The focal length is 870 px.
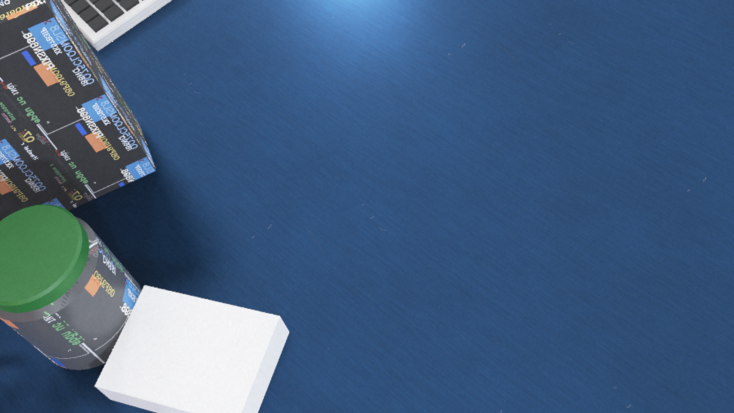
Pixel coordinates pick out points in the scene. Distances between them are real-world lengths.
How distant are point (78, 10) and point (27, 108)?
0.841ft

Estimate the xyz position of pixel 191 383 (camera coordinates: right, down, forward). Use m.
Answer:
(-0.125, 0.126, 0.618)

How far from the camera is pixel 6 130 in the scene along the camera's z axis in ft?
2.202

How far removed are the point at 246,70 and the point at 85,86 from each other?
18.4cm

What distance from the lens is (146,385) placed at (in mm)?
623

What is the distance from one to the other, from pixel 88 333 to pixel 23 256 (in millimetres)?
74

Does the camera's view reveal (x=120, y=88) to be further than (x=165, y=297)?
Yes

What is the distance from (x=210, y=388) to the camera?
61.3 cm

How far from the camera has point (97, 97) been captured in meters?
0.683

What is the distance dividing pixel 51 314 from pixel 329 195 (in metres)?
0.239

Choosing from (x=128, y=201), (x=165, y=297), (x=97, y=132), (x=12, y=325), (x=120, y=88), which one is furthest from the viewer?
(x=120, y=88)

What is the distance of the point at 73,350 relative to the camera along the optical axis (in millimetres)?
639

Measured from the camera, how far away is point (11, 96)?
650 mm

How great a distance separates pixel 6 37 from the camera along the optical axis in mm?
611

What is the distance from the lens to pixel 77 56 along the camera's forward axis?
64.7 cm

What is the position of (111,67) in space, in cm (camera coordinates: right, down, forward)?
(-25.2, -13.7, 85.4)

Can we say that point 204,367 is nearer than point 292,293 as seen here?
Yes
